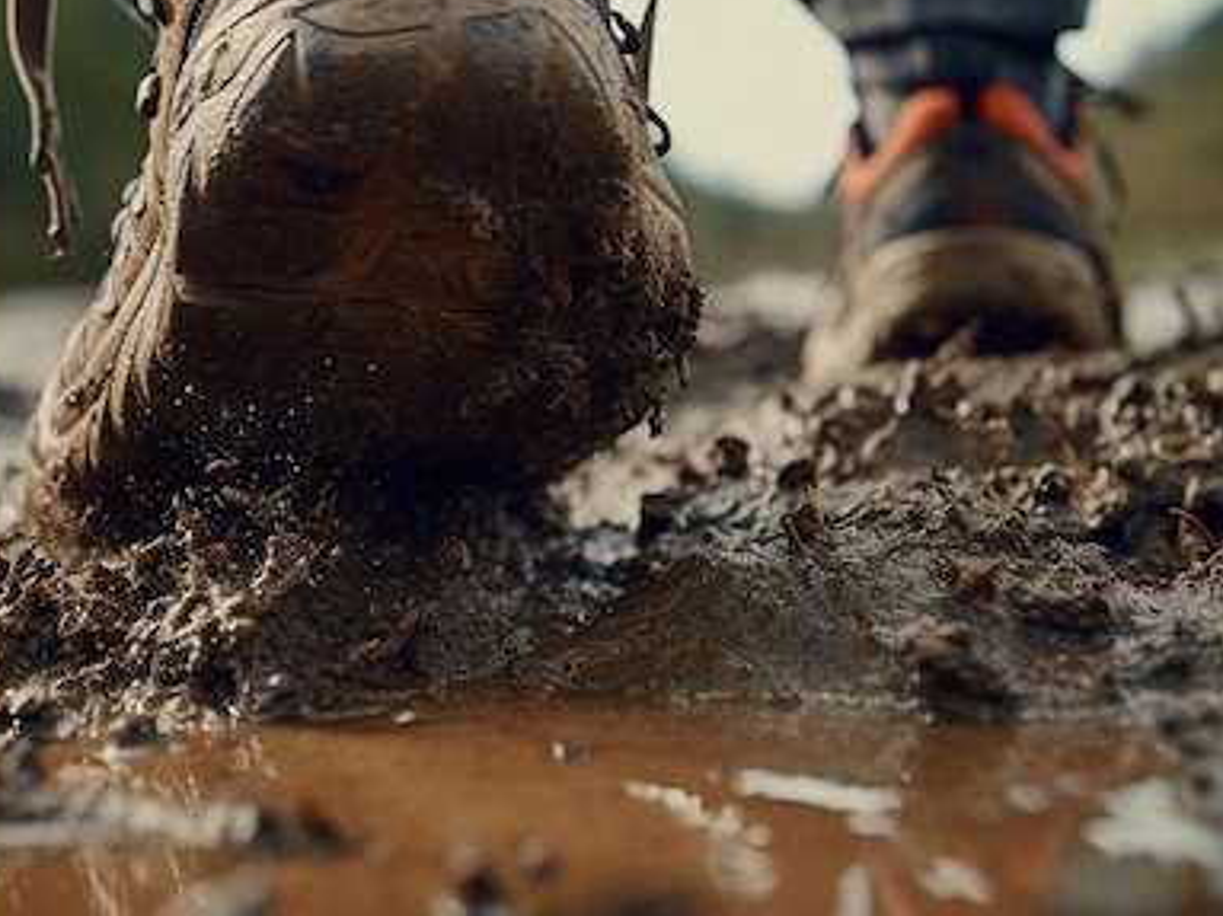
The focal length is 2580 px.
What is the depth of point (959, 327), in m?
0.779
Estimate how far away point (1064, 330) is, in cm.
78.3
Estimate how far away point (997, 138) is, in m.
0.785
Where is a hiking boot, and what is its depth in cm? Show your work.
Location: (965, 237)
Endpoints: (806, 339), (1096, 177)
Span in pixels = √((1096 - 806)² + (339 - 177)²) = 332 px
Actual span ≈ 10.2 cm
Depth = focal length · actual span / span in pixels = 2580 · 10.2 / 332 = 79.3 cm
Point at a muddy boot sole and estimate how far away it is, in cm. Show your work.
Location: (397, 244)
Endpoints: (39, 512), (627, 78)
Span in pixels = √((627 - 39)² + (512 - 78)²) = 731 px
Actual span ≈ 15.8 cm
Depth = focal length · actual span / span in pixels = 2580 · 15.8 / 731 = 55.8 cm
